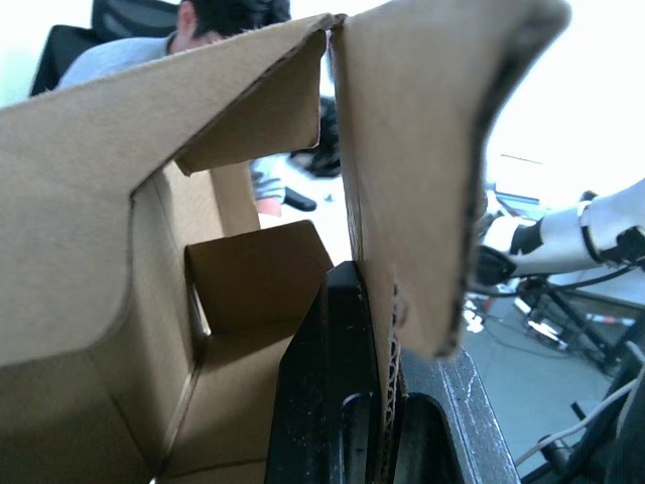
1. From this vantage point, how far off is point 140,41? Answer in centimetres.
82.3 centimetres
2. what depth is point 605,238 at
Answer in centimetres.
34.6 centimetres
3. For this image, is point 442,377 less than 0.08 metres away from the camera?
Yes
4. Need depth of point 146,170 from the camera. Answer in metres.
0.054 metres
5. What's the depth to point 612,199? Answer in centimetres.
34.6 centimetres
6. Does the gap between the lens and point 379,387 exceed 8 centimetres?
No
